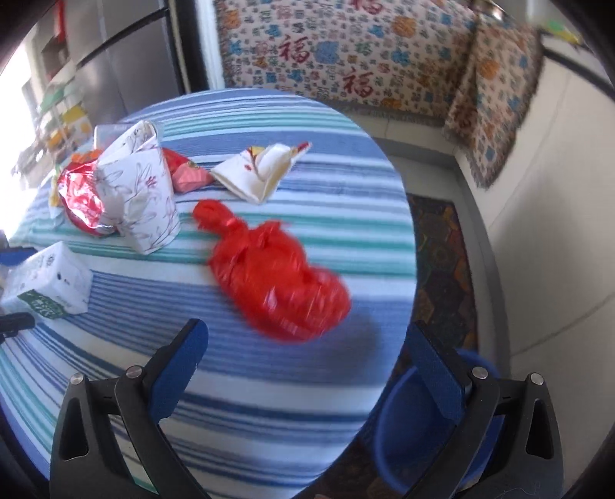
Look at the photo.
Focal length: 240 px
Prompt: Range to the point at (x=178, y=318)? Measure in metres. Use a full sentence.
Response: The range from the camera to the point at (x=178, y=318) is 0.122 metres.

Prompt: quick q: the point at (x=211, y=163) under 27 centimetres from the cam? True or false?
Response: true

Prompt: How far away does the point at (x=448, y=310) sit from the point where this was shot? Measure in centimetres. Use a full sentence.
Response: Relative to the camera, the point at (x=448, y=310) sits at a depth of 57.7 centimetres.

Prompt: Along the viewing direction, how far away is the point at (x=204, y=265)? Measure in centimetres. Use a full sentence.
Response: Seen from the camera, the point at (x=204, y=265) lies at a depth of 14.3 centimetres.

